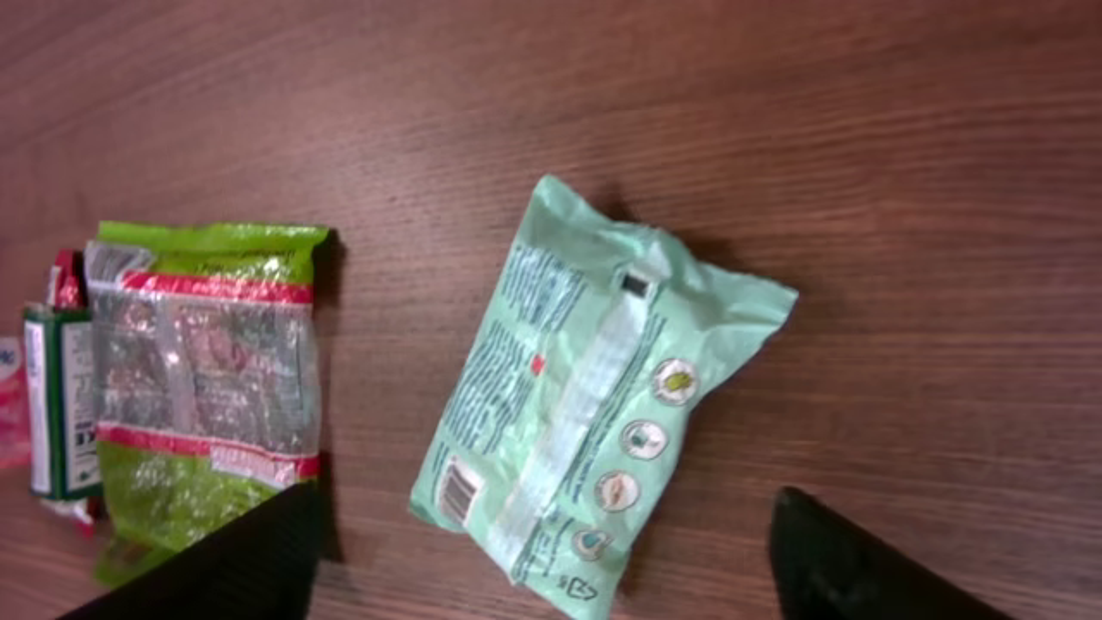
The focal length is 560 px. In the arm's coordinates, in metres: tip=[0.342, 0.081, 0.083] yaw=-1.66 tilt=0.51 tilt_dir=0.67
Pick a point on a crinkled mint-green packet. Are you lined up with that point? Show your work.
Crinkled mint-green packet: pixel (625, 326)
Going straight down, the gripper lands at: (628, 422)
Gap right in the image ~ -0.001 m
Gap up in the image ~ 0.027 m
Image right, in the arm's axes = (cos(yaw), sin(yaw)) = (cos(-1.66), sin(-1.66)) = (-0.089, -0.996)
Image up, in the arm's axes = (-sin(yaw), cos(yaw)) = (0.996, -0.089)
Move = gap right * image right + gap up * image up = -0.001 * (-0.089, -0.996) + 0.027 * (0.996, -0.089) = (0.027, -0.001) m
New position = tip + move = (0.342, 0.081) + (0.027, -0.001) = (0.369, 0.080) m
Distance to move = sqrt(0.027**2 + (-0.001)**2) = 0.027 m
Lined up (within 0.02 m)? 0.027 >= 0.02, so no
